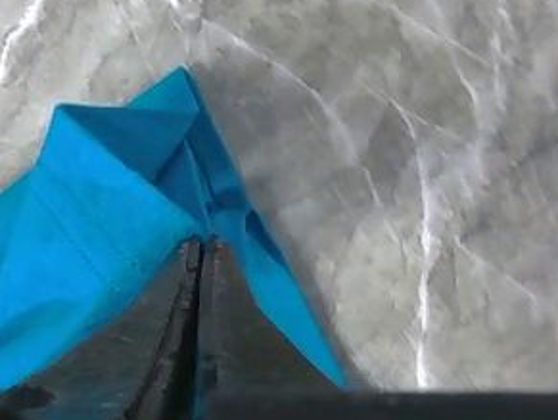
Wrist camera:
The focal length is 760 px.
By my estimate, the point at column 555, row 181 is 8.6 inches from the camera.
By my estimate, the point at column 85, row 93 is 9.7 inches from the camera.
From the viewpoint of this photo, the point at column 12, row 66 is 9.8 inches away.
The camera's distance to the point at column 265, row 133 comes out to 9.2 inches.
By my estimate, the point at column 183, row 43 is 9.3 inches from the camera.
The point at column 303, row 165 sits 9.2 inches from the camera.
